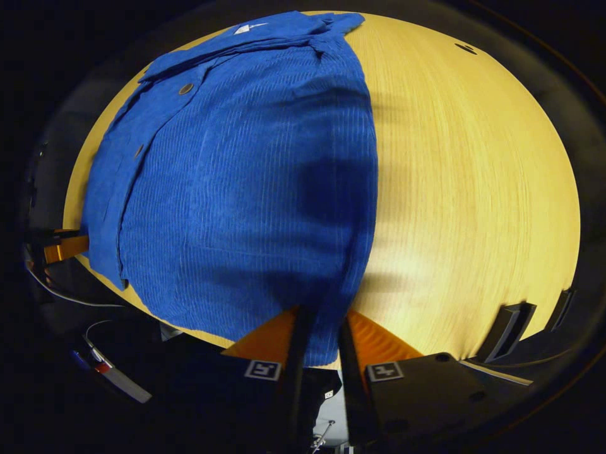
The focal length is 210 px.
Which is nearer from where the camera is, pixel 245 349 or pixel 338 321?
pixel 245 349

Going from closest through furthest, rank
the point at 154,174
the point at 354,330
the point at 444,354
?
the point at 444,354 < the point at 354,330 < the point at 154,174

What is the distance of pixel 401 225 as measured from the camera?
0.126 meters

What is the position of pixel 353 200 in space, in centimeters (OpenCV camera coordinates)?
(3.3, -2.0, 12.8)

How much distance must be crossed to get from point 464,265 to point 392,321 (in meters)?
0.074

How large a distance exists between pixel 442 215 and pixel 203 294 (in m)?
0.197

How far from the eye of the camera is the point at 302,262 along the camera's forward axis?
13.1 centimetres

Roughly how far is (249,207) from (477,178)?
0.186 m

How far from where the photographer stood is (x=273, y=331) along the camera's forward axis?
102mm

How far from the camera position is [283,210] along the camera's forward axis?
0.440ft

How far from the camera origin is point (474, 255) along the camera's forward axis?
113 millimetres

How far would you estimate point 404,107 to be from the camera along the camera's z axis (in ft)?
0.425

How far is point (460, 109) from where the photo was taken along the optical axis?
120 mm

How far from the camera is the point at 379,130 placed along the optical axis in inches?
5.18

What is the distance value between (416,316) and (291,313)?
0.303ft

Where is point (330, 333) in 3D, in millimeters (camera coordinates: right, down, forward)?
(18, 86, 124)

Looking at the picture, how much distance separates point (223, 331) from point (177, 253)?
8.4 cm

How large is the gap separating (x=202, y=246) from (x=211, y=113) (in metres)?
0.139

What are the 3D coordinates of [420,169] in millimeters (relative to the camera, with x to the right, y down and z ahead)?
(85, -49, 125)

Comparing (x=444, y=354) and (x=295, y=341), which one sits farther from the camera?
(x=295, y=341)

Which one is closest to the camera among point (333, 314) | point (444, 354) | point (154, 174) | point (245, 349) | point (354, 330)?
point (444, 354)

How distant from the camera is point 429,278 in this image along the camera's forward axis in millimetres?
119
